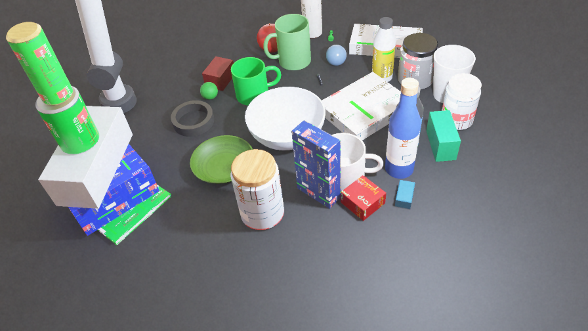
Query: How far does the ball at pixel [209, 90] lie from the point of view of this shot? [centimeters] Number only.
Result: 125.4
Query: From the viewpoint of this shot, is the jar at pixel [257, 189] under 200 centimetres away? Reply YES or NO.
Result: YES
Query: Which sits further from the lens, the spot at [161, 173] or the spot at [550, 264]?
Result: spot at [161, 173]
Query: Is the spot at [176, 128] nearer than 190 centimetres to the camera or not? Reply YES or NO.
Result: YES
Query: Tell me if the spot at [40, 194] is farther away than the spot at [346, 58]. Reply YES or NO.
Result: NO
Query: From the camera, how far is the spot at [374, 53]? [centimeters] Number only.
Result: 123.4
